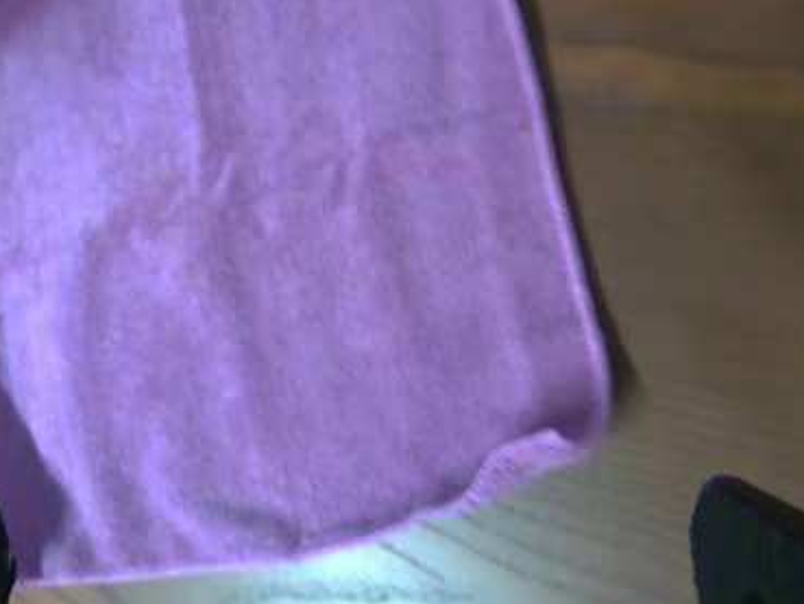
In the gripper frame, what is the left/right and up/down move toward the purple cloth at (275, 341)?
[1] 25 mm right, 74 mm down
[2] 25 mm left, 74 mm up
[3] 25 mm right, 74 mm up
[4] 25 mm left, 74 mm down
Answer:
4
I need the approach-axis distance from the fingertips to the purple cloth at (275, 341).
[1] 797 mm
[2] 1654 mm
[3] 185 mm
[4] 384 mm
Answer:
3
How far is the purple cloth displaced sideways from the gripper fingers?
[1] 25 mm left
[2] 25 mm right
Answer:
1
